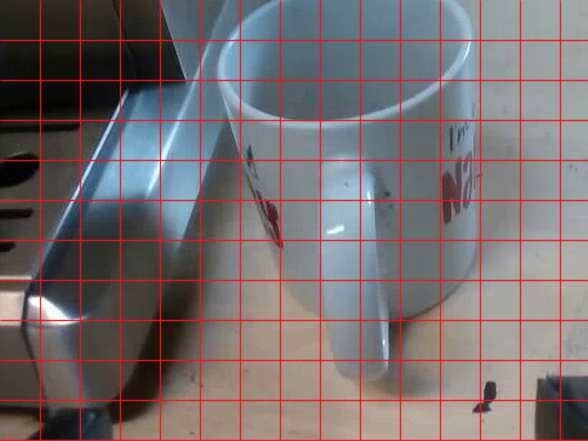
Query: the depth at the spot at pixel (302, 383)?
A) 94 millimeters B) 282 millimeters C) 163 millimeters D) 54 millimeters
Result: B)
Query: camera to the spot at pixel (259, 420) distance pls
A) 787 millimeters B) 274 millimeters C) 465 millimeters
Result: B)
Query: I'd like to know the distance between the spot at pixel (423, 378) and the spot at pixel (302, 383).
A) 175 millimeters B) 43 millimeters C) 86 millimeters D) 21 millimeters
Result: B)
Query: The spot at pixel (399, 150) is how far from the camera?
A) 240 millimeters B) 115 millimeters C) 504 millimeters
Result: A)
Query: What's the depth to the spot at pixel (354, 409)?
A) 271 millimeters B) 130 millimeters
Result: A)
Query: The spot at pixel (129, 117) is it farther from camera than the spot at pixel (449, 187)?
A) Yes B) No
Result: A)
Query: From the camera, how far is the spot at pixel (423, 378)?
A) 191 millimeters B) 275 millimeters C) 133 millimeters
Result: B)
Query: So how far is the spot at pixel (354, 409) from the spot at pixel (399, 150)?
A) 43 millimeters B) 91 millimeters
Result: B)
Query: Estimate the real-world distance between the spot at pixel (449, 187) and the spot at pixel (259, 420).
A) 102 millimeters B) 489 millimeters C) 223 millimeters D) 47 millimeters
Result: A)
